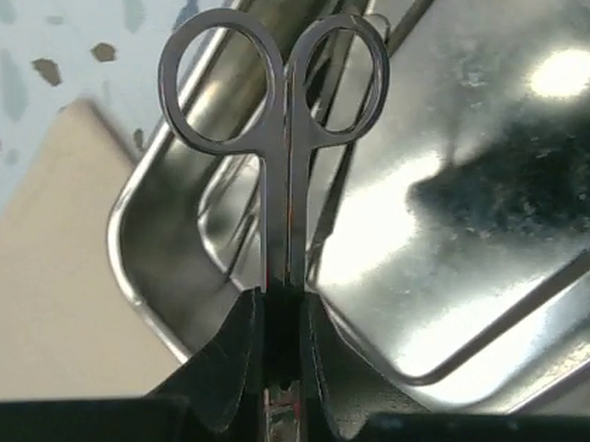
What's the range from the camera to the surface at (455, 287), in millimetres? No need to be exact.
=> 191 millimetres.
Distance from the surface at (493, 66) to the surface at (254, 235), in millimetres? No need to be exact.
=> 108 millimetres.
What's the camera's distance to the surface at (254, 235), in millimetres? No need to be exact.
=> 224 millimetres.
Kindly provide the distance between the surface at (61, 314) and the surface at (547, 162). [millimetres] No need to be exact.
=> 249 millimetres.
